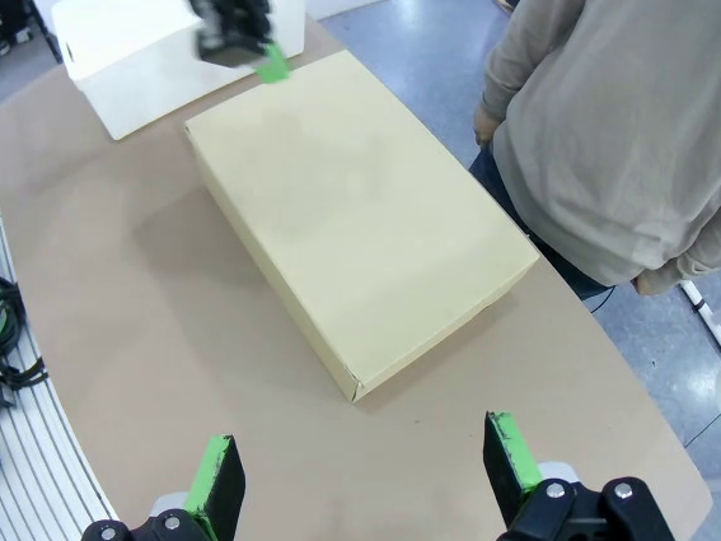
From the camera's viewpoint, the closer of point (571, 507) and point (60, 3) is point (571, 507).
Point (4, 168) has a depth from the camera of 0.576 m.
The straight-line distance between point (60, 3) and point (135, 94) is 0.254 m.
From point (229, 353) to point (355, 46) it is 2.019 m.
The range from the camera to point (212, 287) is 0.523 m.
